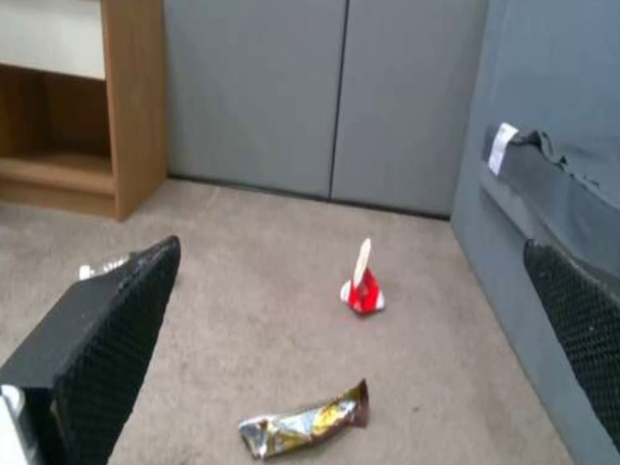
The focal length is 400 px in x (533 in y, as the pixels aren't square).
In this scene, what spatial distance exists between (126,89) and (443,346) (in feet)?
2.895

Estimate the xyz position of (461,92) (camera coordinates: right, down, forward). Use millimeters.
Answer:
(459, -318, 1187)

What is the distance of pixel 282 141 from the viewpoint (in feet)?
4.228

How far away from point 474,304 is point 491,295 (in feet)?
0.141

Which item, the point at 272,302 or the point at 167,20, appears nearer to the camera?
the point at 272,302

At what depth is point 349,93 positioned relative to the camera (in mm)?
1219

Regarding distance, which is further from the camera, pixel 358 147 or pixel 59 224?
pixel 358 147

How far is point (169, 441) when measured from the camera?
549mm

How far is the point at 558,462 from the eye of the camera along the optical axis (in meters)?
0.592

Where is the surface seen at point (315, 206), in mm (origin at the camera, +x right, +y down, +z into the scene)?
(18, -62, 1268)

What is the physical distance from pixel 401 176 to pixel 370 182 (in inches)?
3.97

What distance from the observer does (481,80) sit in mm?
1064

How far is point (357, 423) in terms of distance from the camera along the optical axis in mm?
607

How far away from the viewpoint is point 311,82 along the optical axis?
1219mm

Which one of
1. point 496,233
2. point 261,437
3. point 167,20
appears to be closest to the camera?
point 261,437

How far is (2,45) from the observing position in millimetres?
921

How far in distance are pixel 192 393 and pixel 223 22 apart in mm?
867

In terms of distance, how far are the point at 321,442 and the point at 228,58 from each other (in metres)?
0.935

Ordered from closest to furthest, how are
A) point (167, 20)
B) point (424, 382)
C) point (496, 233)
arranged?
1. point (424, 382)
2. point (496, 233)
3. point (167, 20)

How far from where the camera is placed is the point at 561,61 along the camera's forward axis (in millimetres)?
966

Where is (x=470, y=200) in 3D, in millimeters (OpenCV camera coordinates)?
(425, -64, 1039)

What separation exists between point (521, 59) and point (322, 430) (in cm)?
84.6
